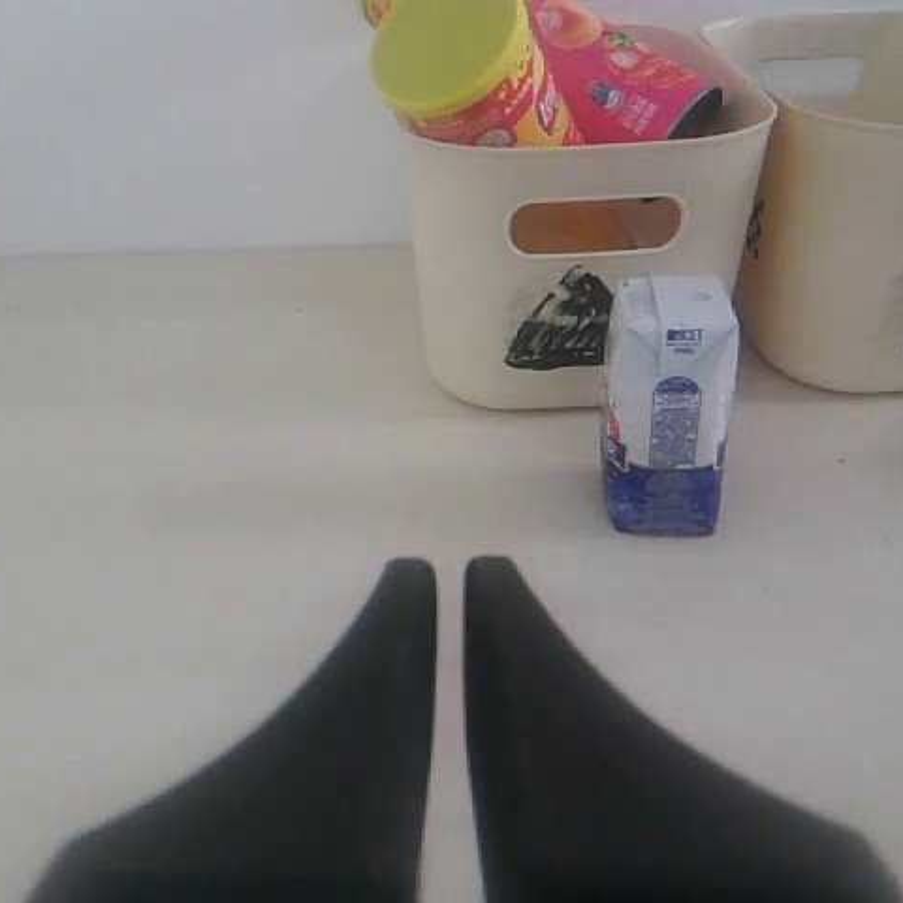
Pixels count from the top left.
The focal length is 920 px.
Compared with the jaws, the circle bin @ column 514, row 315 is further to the right in the image.
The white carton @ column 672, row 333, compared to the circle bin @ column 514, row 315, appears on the right side in the image.
